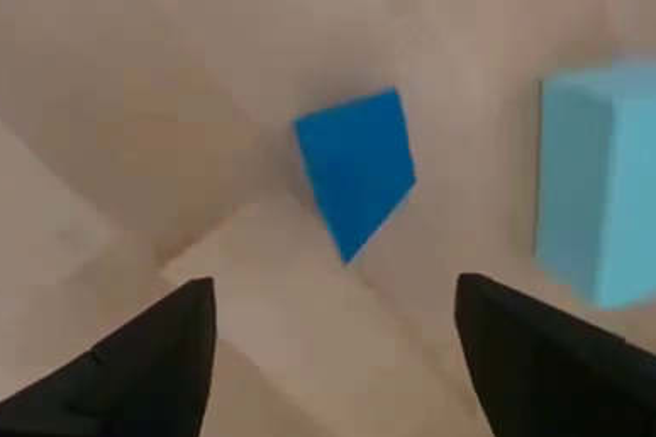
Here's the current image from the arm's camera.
Up or down relative to the camera picture to get the arm pointing at the blue block @ (x=351, y=134)?
Up.
How far does the blue block @ (x=351, y=134) lie from the point of view of this shot?
5.8 in.
How far is the blue block @ (x=351, y=134) displaced sideways from the gripper fingers?
Right 0.3 in.
